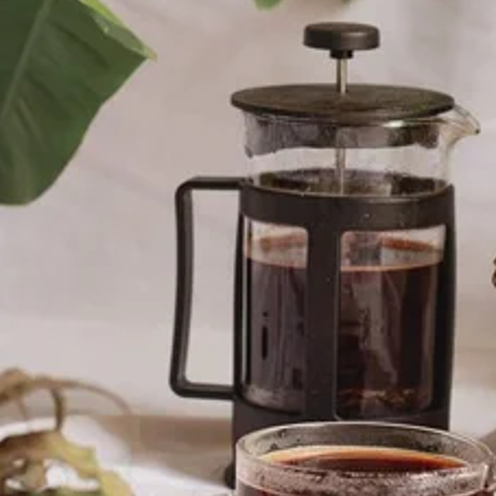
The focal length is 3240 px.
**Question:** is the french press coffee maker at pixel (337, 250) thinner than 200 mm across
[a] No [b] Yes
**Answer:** [b] Yes

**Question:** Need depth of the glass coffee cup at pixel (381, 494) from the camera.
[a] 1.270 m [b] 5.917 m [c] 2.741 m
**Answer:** [a] 1.270 m

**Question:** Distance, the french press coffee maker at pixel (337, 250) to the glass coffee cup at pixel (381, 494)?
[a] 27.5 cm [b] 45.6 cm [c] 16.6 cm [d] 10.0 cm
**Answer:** [c] 16.6 cm

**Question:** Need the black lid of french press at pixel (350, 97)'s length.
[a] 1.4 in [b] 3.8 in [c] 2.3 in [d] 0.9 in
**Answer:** [b] 3.8 in

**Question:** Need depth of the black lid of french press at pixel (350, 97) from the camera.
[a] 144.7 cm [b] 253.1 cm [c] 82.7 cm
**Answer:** [a] 144.7 cm

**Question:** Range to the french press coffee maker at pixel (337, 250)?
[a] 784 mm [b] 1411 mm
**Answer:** [b] 1411 mm

